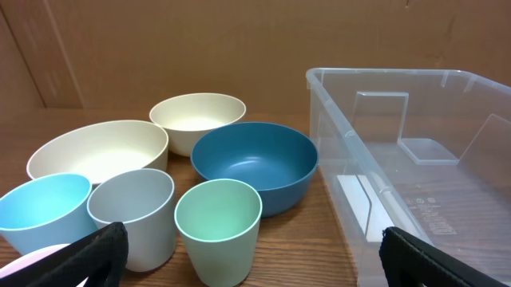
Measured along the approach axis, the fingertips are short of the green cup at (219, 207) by 146 mm.
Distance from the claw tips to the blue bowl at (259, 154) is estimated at 337 mm.
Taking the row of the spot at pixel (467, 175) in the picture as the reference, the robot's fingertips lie below it.
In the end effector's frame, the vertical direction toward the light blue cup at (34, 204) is down.
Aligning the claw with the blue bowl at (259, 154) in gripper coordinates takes 4 mm to the right and 132 mm down.
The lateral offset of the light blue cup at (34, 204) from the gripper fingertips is 226 mm to the left.
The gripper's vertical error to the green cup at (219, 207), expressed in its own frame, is 108 mm down.
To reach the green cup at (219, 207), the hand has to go left.
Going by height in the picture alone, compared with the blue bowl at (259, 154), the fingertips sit lower.
